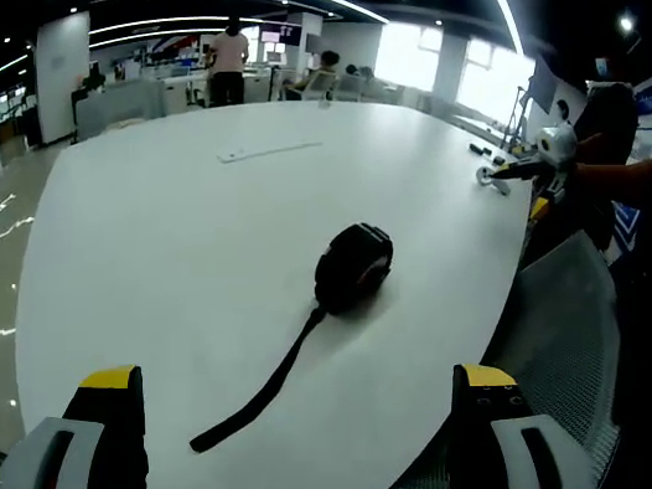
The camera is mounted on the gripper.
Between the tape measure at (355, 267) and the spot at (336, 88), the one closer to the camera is the tape measure at (355, 267).
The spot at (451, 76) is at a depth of 3.9 m.
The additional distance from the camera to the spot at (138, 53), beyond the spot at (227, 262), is 3.3 m.
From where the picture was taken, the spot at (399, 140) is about 0.9 m away.
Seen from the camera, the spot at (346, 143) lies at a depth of 0.7 m.
